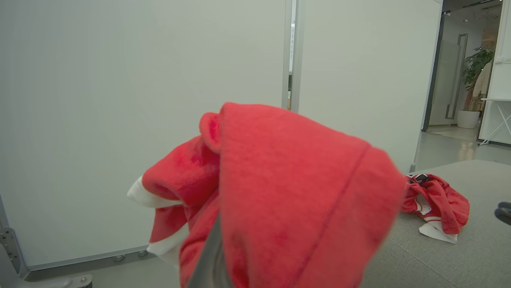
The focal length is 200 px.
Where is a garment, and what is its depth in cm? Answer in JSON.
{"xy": [433, 200], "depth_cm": 42.5}
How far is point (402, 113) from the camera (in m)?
1.15
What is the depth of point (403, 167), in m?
1.25
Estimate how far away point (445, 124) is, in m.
4.16
